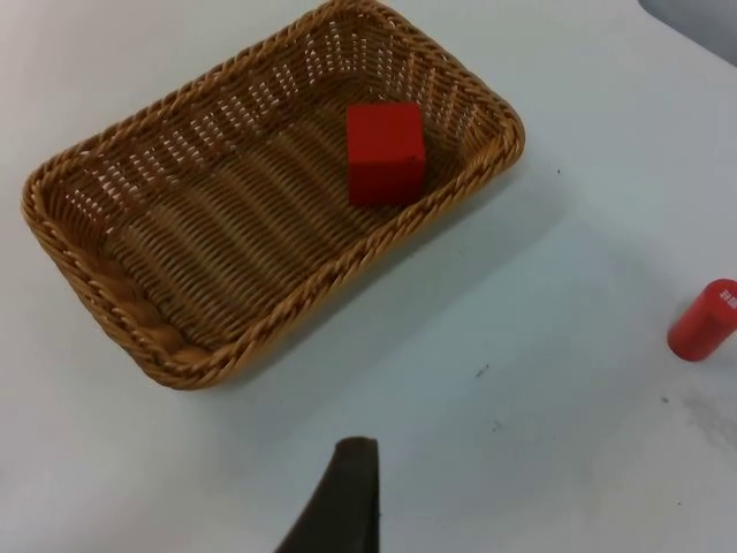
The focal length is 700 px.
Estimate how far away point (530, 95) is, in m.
0.566
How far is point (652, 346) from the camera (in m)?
0.458
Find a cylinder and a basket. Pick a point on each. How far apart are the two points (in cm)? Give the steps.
Cylinder: pixel (703, 322), depth ≈ 41.7 cm
Basket: pixel (324, 282), depth ≈ 41.7 cm
Difference across the image ≈ 22.4 cm
Depth difference = 41.7 − 41.7 = 0.0 cm
Straight-line distance = √(difference across the image² + depth difference²) = √(22.4² + 0.0²) = 22.4 cm
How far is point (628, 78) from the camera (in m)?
0.574
